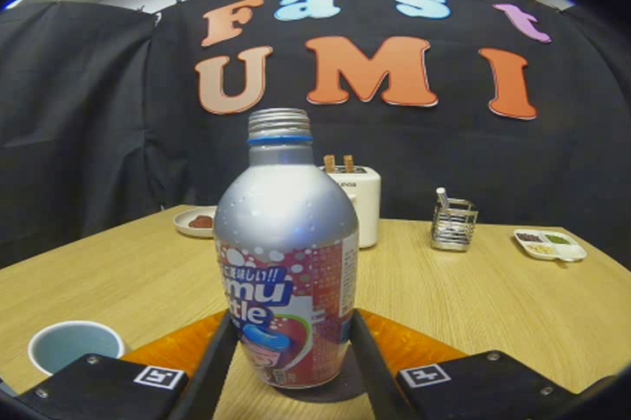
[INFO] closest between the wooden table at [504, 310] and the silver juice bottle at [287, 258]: silver juice bottle
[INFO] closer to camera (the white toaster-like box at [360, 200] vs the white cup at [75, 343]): white cup
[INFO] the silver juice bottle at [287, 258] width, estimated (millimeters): 58
